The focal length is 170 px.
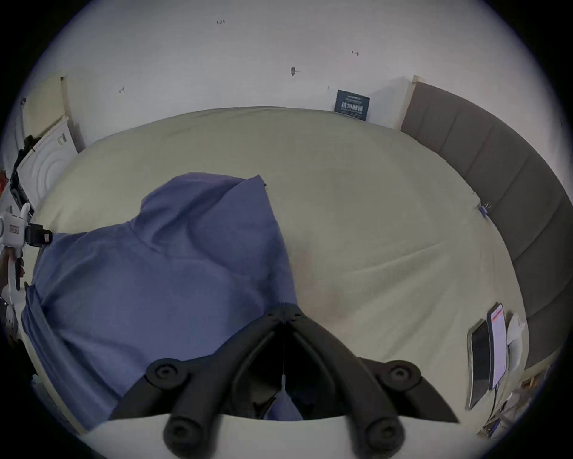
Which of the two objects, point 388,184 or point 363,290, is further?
point 388,184

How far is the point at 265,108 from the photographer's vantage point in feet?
2.00

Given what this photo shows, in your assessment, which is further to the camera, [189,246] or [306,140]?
[306,140]

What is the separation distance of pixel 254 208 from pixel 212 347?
0.489ft

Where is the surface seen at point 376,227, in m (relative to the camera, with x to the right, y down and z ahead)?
(0.119, -0.003, 0.205)

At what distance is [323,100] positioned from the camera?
2.145 feet

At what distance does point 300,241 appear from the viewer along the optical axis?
18.6 centimetres

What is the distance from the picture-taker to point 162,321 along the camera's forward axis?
4.54 inches

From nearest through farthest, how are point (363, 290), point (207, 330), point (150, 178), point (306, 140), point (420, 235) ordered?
point (207, 330) < point (363, 290) < point (420, 235) < point (150, 178) < point (306, 140)

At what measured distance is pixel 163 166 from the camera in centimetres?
27.2

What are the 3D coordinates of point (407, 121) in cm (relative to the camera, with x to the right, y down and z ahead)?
(58.9, -52.6, 57.3)

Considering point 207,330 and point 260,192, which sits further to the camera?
point 260,192

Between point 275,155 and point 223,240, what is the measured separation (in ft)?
0.68

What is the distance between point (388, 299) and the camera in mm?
148

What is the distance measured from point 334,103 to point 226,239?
85.5 cm

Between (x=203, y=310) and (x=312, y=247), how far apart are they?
4.95 inches

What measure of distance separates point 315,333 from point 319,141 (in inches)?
15.76

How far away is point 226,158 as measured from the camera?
28.8 centimetres

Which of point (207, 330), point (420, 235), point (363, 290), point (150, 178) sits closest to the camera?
point (207, 330)

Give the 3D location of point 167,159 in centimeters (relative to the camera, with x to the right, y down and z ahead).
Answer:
(-26.1, -15.4, 29.1)

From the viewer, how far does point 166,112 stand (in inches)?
24.04

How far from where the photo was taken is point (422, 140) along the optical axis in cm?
49.9

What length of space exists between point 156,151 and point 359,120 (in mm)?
791
